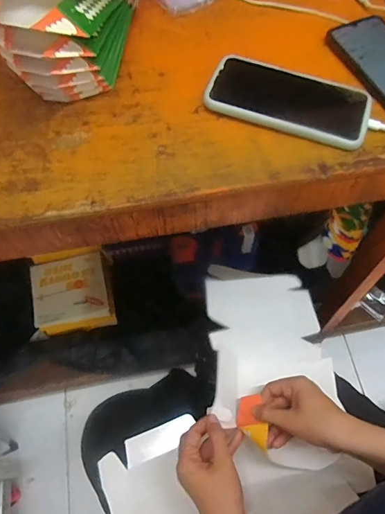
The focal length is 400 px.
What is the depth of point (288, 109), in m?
0.414
